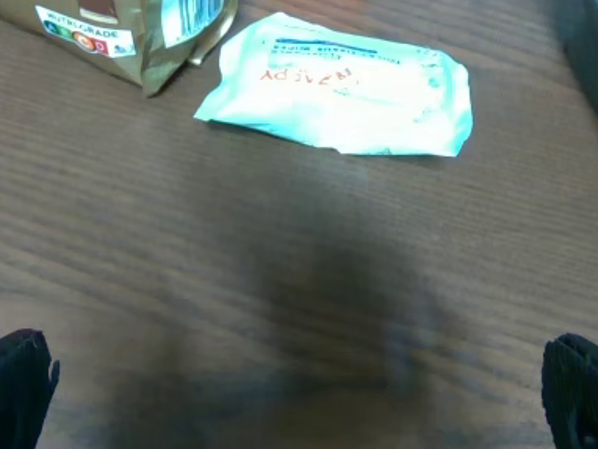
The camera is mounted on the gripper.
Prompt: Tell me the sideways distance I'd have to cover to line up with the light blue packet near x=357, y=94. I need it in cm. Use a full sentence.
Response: Centering the tool tip on the light blue packet near x=357, y=94 calls for a sideways translation of 2.8cm to the right.

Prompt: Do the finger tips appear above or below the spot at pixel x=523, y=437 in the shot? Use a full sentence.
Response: In the shot, the finger tips are above the spot at pixel x=523, y=437.

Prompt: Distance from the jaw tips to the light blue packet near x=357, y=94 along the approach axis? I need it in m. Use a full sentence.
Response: In the gripper's forward direction, the gap from the tips to the light blue packet near x=357, y=94 measures 0.157m.

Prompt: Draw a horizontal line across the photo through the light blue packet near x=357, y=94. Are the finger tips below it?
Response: Yes.

